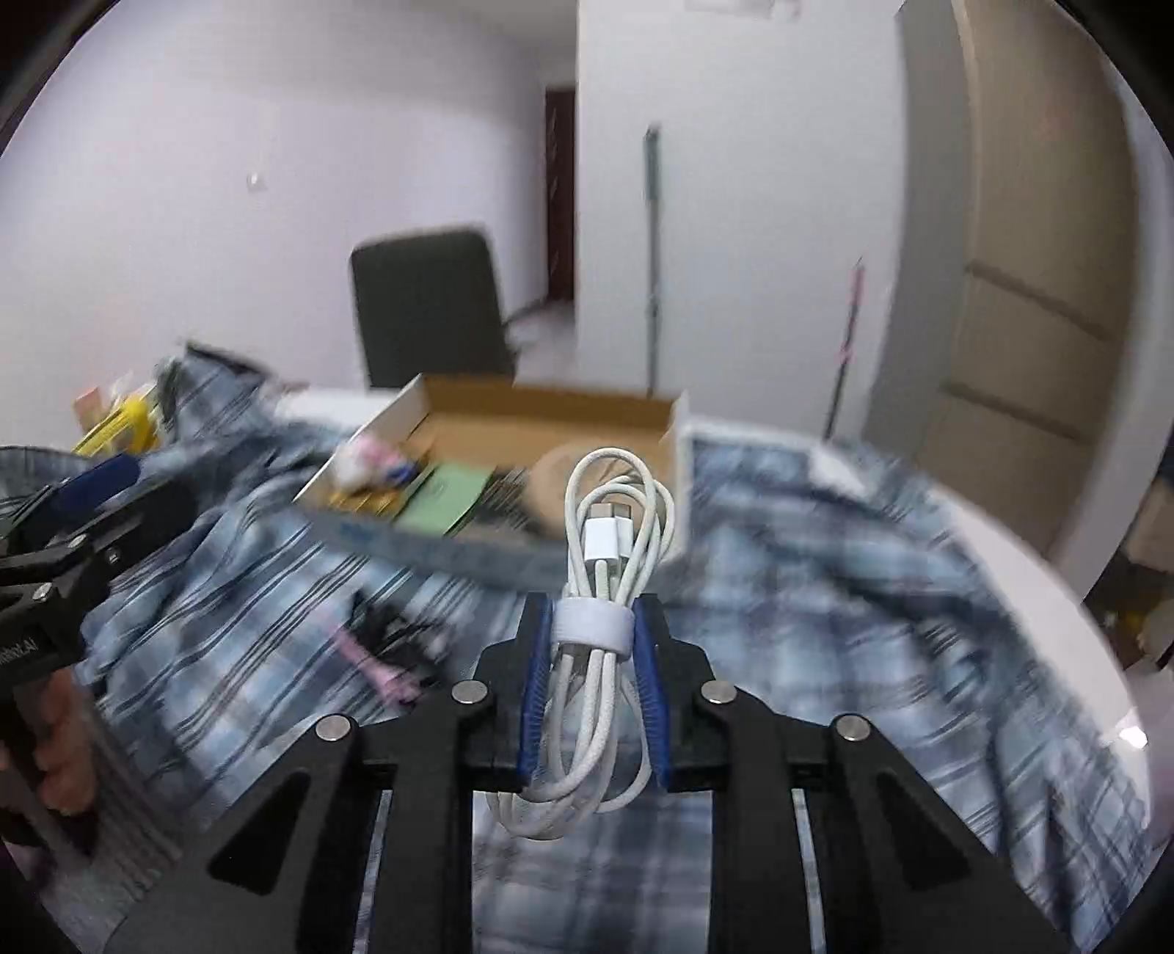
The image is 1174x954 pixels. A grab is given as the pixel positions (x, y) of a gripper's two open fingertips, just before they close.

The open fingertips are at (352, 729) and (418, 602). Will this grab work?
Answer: Yes

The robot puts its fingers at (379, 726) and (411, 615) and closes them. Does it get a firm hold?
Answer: Yes

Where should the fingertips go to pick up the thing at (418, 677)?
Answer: [[332, 693], [456, 606]]

